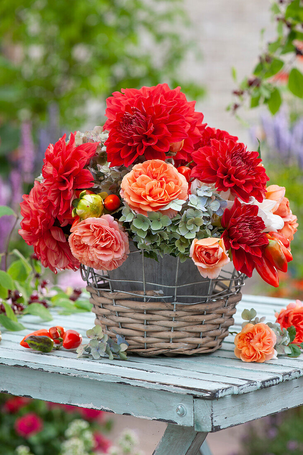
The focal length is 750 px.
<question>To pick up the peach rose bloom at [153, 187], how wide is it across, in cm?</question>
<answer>My estimate is 8.9 cm.</answer>
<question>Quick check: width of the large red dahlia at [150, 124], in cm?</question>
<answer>Roughly 13.4 cm.</answer>
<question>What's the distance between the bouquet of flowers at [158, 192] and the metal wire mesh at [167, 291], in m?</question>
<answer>Roughly 0.160 m in a straight line.</answer>
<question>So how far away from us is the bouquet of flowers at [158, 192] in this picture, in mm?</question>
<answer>Roughly 979 mm from the viewpoint.</answer>
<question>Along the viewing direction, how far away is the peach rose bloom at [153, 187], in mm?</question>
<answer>981 mm, roughly.</answer>
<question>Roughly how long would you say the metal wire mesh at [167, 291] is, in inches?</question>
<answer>It's 8.9 in long.</answer>
